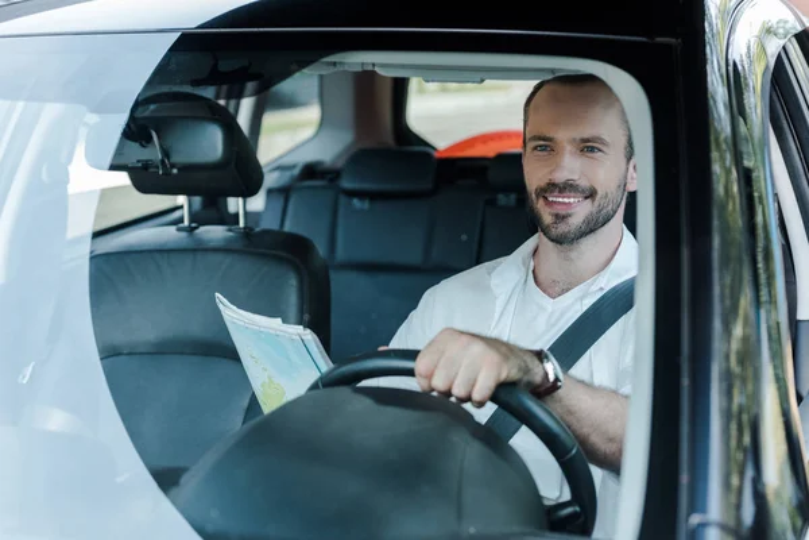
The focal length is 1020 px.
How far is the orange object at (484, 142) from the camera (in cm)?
464.1
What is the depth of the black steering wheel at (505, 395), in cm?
120.7
